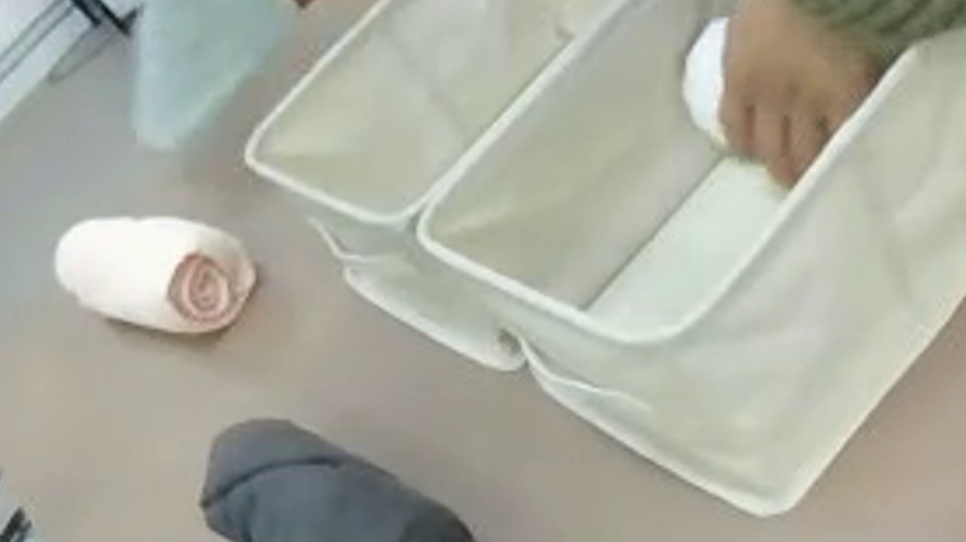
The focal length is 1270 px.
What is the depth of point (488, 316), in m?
0.737
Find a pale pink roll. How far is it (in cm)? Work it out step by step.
Pixel: (155, 271)
Opposite edges: (146, 328), (162, 217)
Span in pixels = √((162 - 146)² + (328 - 217)²) = 112 px
Physical span ≈ 9.0 cm
Depth = focal length · physical span / span in pixels = 1270 · 9.0 / 112 = 102.1 cm
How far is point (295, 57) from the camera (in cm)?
124.1
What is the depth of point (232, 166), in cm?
116.2
